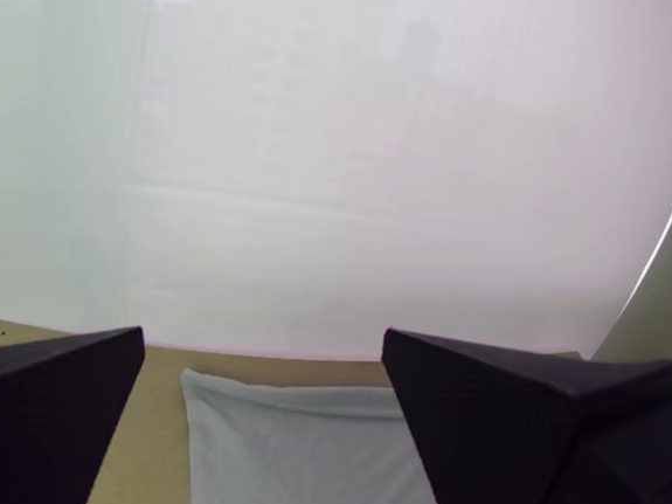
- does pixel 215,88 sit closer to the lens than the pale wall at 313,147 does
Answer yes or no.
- Yes
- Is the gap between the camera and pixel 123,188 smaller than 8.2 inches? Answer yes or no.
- No
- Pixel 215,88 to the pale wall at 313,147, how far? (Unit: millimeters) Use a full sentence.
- A straight line from pixel 215,88 to the pale wall at 313,147 would be 135 millimeters long.
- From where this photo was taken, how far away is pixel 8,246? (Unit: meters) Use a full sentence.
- Measured from the camera, pixel 8,246 is 0.406 meters away.
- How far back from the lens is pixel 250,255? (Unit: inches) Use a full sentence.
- The z-distance from the camera to pixel 250,255 is 20.5 inches.
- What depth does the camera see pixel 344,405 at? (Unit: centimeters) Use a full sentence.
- The range from the camera to pixel 344,405 is 56.7 centimeters.
